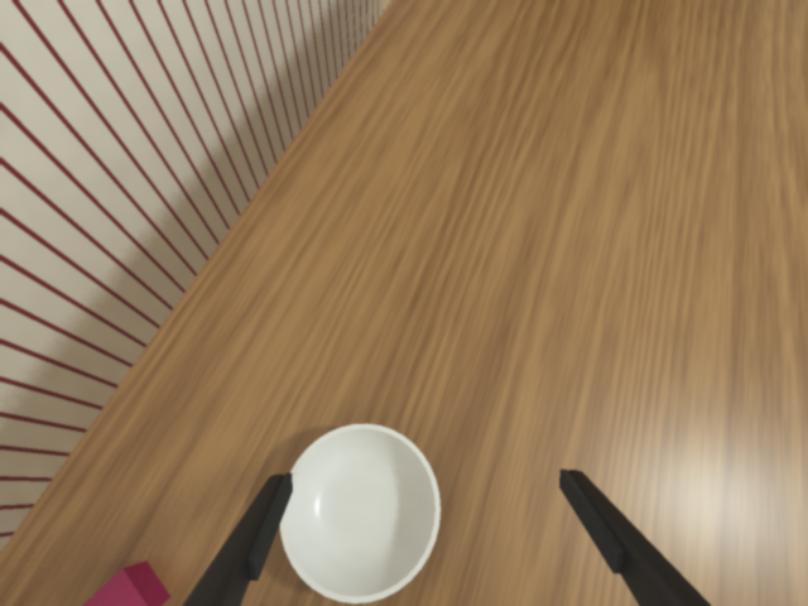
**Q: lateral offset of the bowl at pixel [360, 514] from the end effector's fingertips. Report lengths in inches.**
The lateral move that lines the hand up with the bowl at pixel [360, 514] is 1.3 inches left.

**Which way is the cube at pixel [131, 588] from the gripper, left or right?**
In this image, the cube at pixel [131, 588] sits on the gripper's left.

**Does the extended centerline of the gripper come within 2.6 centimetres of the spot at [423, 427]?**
no

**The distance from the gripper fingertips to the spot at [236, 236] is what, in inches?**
The distance from the fingertips to the spot at [236, 236] is 11.0 inches.

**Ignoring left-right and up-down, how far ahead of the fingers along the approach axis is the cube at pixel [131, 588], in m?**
The remaining forward travel before the fingers are even with the cube at pixel [131, 588] is 0.063 metres.

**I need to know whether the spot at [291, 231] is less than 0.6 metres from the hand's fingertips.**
yes

